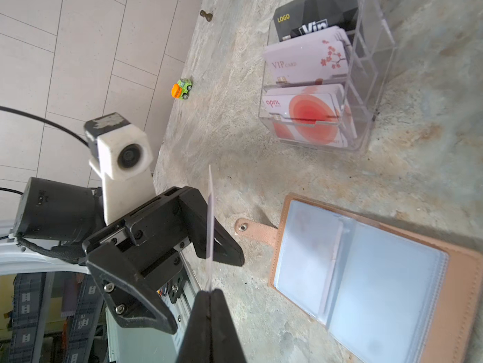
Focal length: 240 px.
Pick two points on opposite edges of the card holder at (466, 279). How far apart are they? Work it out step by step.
True size: about 10.6 cm
Edges: (342, 344), (381, 222)
Apparent size = sqrt((381 - 342)^2 + (344 - 222)^2) = 128 px
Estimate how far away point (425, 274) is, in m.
0.165
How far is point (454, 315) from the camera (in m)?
0.153
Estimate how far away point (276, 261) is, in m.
0.283
